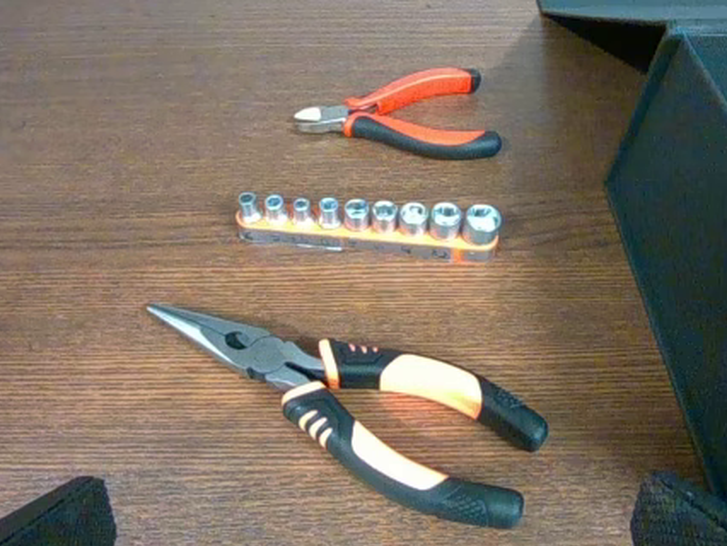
Q: Looking at the image, how far left or right of the fingertips is the pliers at 350,365? Roughly is fine. Tell me briefly.
A: 1 centimeter to the left, approximately.
Q: In the direction the fingers point, how far is the pliers at 350,365 ahead of the jaws? Roughly is fine. Tell me briefly.
A: Roughly 11 centimeters.
